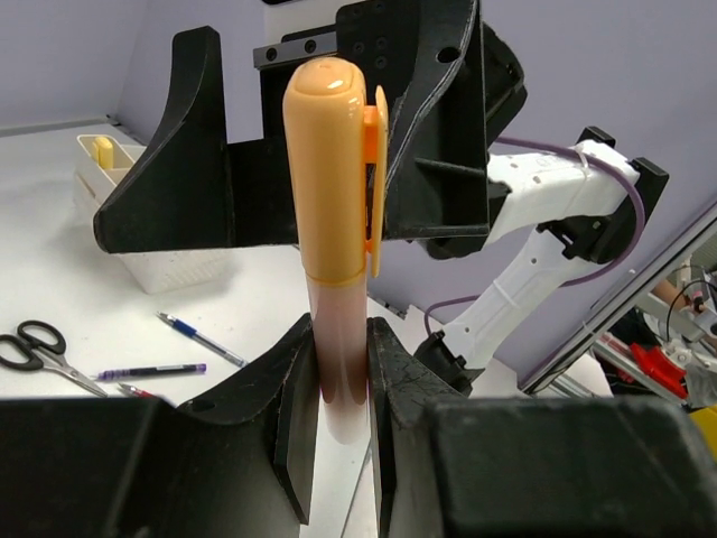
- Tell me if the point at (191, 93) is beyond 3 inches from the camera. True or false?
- true
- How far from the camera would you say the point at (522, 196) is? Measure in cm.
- Somewhere near 35.0 centimeters.
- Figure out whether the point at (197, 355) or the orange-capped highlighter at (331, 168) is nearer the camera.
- That's the orange-capped highlighter at (331, 168).
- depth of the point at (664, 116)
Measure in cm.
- I'd estimate 67.5 centimeters.
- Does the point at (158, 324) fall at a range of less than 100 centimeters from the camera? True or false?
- true
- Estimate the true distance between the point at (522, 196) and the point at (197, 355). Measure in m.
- Just about 0.416 meters.
